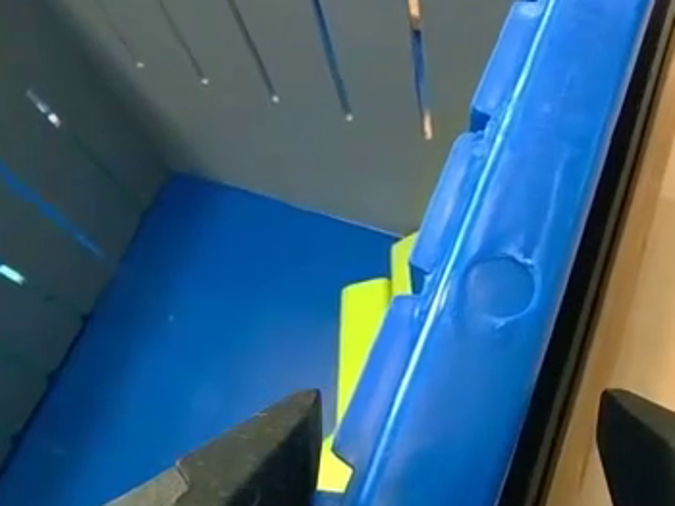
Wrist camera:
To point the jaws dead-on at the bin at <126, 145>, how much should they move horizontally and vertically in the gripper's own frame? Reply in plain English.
The in-plane displacement from the gripper axis to the bin at <126, 145> amounts to 15.4 cm to the left and 2.6 cm up.
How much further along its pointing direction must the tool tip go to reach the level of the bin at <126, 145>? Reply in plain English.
Ignoring sideways offset, the bin at <126, 145> is ahead of the fingertips along the tool axis by 22.5 cm.
